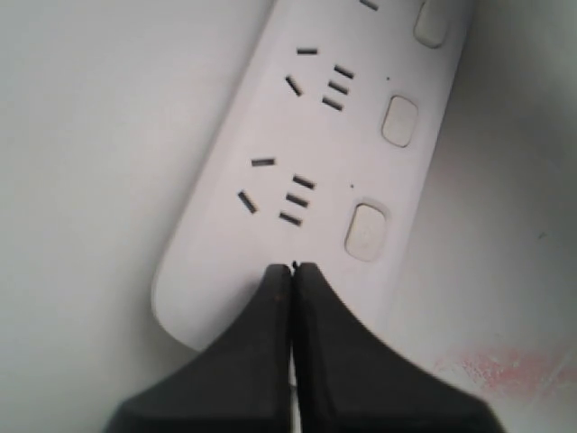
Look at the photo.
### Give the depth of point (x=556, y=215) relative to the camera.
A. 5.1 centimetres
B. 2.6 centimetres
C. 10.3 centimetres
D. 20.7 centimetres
D. 20.7 centimetres

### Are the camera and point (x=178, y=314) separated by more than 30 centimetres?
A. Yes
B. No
B. No

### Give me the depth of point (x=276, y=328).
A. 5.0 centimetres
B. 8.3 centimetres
B. 8.3 centimetres

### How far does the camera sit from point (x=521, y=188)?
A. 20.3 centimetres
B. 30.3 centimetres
A. 20.3 centimetres

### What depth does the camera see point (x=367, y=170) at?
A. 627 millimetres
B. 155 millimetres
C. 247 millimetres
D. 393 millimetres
B. 155 millimetres

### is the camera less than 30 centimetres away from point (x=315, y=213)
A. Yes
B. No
A. Yes

